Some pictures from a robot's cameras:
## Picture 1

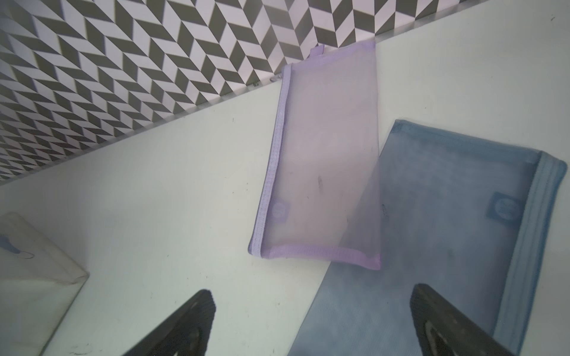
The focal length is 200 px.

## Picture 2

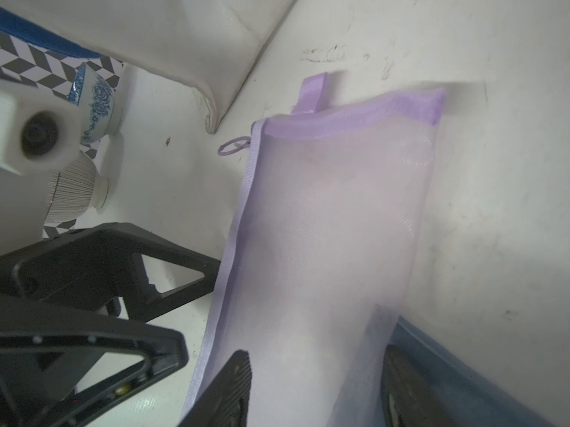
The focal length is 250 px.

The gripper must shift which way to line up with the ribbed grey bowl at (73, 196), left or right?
left

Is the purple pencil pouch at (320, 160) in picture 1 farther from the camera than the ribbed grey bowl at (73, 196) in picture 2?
no

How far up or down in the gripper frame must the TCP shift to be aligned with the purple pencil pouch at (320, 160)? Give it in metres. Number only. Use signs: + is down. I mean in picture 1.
-0.018

